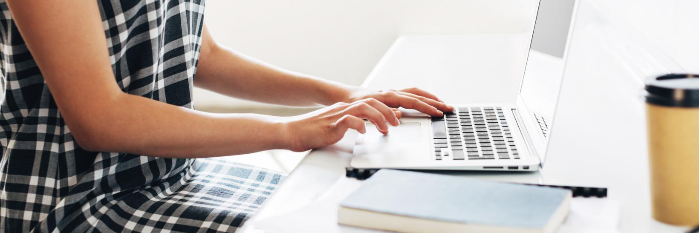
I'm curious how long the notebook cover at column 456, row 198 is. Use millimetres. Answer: I'd say 203 mm.
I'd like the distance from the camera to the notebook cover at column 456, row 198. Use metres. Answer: I'd estimate 0.793 m.
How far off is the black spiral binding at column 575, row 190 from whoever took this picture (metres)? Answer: It's about 0.848 m away.
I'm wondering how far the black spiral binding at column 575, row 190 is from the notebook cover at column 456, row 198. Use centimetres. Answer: Somewhere around 14.2 cm.
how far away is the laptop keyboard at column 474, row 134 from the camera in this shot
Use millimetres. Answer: Somewhere near 1027 mm.
